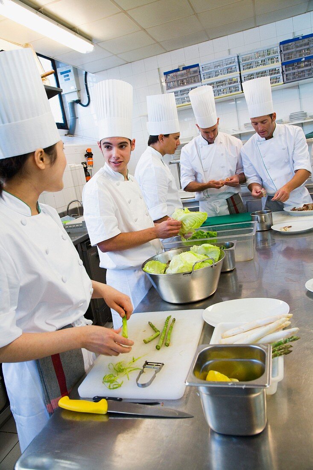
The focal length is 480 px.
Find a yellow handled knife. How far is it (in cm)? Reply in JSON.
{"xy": [120, 408], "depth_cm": 113.1}
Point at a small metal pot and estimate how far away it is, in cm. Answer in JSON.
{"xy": [233, 395], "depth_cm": 95.9}
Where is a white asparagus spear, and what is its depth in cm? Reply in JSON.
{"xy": [248, 333], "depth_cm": 119.8}
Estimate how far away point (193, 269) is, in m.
1.571
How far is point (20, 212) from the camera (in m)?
1.323
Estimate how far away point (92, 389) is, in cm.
122.8
